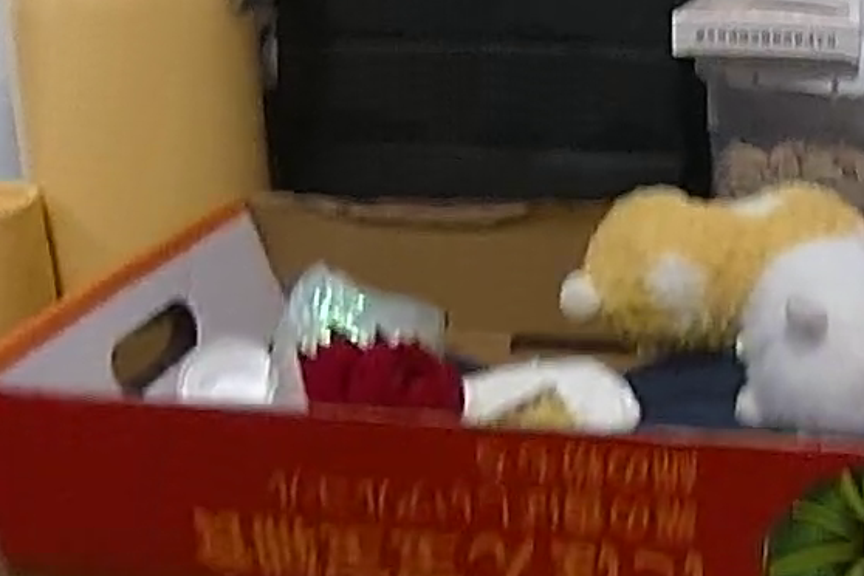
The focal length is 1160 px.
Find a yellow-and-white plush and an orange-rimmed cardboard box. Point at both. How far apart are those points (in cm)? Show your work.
Yellow-and-white plush: at (669, 271), depth ≈ 38.4 cm
Orange-rimmed cardboard box: at (747, 544), depth ≈ 30.2 cm
Difference in the image plane ≈ 8.3 cm
Depth difference = 38.4 − 30.2 = 8.2 cm
Distance = √(difference in the image plane² + depth difference²) = √(8.3² + 8.2²) = 11.7 cm
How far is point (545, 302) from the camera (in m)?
0.53
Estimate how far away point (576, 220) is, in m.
0.51
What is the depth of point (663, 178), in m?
0.64
